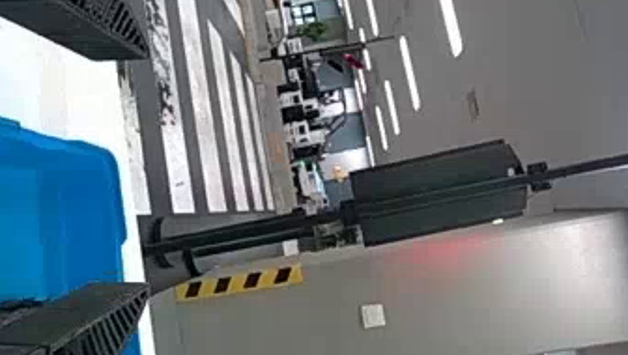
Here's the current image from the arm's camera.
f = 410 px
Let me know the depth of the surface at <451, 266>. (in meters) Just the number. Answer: 2.39
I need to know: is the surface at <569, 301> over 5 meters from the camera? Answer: No
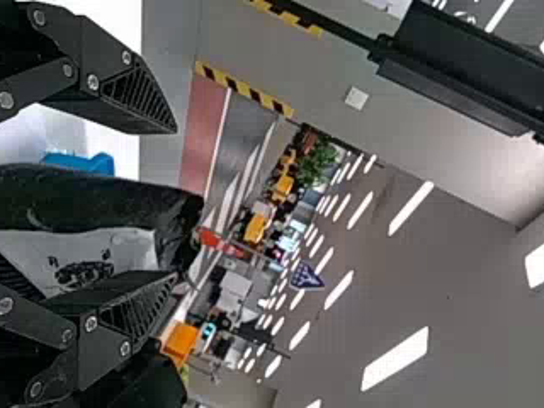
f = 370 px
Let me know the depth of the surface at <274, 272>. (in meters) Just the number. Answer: 9.89
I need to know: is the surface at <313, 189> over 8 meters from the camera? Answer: Yes
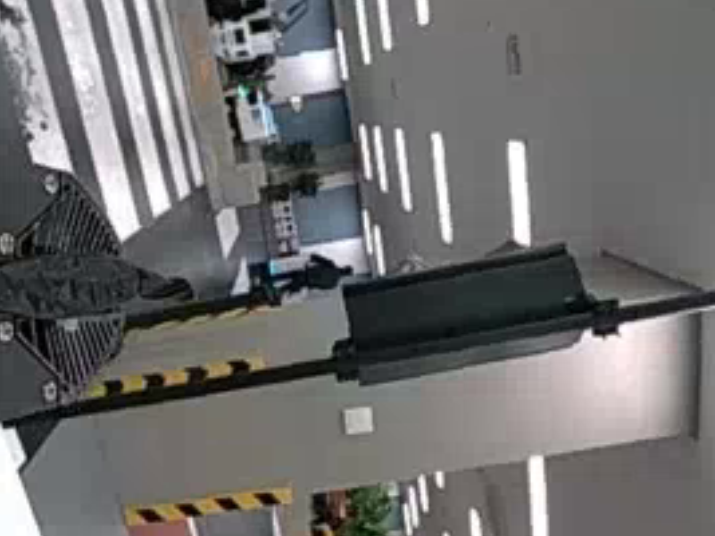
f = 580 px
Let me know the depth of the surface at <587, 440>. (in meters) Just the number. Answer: 2.73
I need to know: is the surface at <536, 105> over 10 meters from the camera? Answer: No
